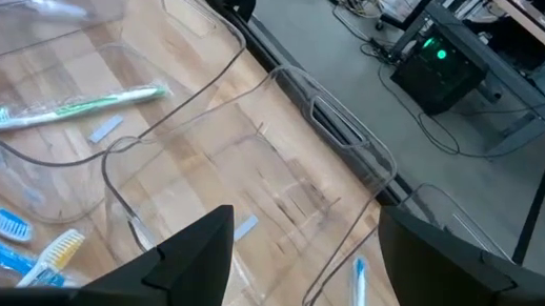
Measured from the camera, the farther of point [434, 150] and point [69, 59] is point [434, 150].
When point [509, 230] and point [239, 305] are compared by distance to the camera, the closer is point [239, 305].
From the look of it, point [122, 189] is 32.3 centimetres from the camera.
